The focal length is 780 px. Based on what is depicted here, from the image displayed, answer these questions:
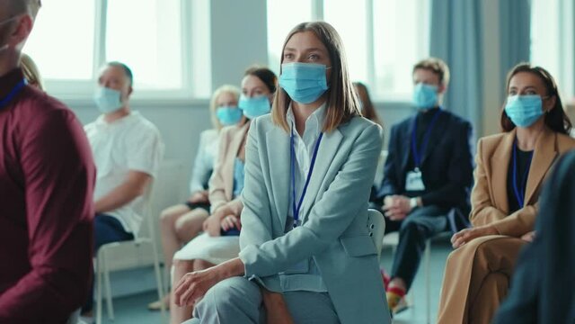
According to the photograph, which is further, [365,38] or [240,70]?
[365,38]

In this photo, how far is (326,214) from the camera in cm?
219

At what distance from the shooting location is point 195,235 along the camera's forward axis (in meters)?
4.21

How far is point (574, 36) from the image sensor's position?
850 cm

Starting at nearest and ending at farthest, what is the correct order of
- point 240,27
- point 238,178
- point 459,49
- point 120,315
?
point 238,178
point 120,315
point 240,27
point 459,49

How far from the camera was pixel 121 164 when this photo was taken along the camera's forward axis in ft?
13.1

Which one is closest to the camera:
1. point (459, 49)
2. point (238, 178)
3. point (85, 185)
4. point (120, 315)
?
point (85, 185)

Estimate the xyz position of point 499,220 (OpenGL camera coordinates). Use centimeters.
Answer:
(84, -23, -309)

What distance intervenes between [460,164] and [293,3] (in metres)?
2.60

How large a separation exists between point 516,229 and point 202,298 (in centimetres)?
144

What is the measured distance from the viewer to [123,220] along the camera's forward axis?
385cm

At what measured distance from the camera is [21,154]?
53.3 inches

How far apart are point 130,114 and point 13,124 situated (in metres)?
2.78

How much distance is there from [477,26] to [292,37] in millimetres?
4684

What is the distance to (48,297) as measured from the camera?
4.32 feet

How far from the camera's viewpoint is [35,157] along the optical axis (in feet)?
4.37

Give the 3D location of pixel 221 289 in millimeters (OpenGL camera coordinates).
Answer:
(-175, -337, -2072)

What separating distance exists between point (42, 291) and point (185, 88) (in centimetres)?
413

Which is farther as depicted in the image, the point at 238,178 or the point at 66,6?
the point at 66,6

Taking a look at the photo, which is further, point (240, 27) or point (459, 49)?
point (459, 49)

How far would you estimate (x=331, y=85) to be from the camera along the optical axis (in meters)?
2.39

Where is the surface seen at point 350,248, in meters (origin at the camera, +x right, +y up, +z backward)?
(0.18, -0.25, -2.22)

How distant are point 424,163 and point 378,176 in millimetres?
1921
